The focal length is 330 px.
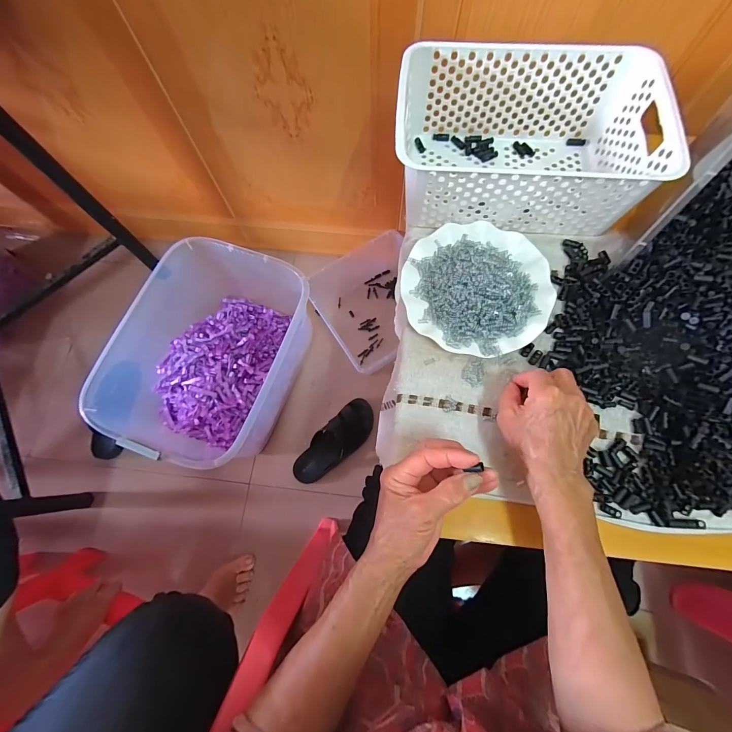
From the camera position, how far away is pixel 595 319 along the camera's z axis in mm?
403

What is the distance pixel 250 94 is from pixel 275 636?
818mm

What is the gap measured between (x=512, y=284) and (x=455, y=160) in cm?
23.9

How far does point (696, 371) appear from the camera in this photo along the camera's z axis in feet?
1.236

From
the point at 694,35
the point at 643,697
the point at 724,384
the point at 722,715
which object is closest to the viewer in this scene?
the point at 643,697

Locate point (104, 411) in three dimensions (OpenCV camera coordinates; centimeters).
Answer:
(-67.4, 11.8, 86.0)

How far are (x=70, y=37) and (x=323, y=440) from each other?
2.840ft

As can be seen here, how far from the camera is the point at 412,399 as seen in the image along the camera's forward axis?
0.400m

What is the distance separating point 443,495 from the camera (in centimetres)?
29.6

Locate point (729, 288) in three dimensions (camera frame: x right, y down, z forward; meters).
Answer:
(0.397, -0.085, 0.365)

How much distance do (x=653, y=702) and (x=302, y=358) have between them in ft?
2.662

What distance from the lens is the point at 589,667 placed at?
263mm

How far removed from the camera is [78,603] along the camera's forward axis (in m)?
0.642

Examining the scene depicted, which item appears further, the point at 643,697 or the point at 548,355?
the point at 548,355

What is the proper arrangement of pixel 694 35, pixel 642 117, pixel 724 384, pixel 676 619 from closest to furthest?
pixel 724 384 < pixel 642 117 < pixel 694 35 < pixel 676 619

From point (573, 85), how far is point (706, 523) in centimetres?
55.0

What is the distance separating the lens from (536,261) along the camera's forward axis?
425 millimetres

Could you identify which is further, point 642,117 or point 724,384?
point 642,117

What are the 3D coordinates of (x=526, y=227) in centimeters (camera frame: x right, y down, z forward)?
(21.6, -18.7, 45.0)

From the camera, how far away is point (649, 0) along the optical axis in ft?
1.416

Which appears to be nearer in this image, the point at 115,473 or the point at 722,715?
the point at 722,715

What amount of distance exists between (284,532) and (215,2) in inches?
39.39

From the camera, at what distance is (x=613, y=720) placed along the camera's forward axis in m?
0.247
